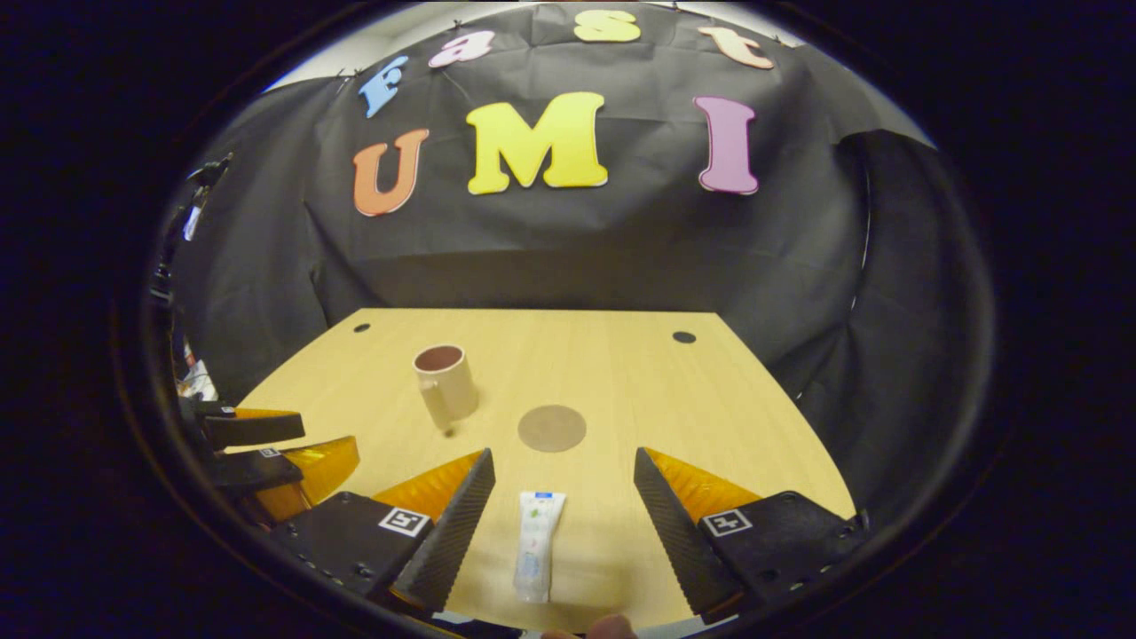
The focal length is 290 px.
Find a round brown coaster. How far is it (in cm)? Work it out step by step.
Location: (552, 427)
Edge pixels: (518, 428), (586, 428)
Size in pixels = 586 - 518 = 68 px
Real size ≈ 8.8 cm
Distance = focal length · real size / size in pixels = 290 · 8.8 / 68 = 37.5 cm
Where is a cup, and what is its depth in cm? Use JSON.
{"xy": [445, 381], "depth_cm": 32.6}
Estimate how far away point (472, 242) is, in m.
0.688
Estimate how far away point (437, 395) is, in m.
0.302
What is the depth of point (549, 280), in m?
0.717
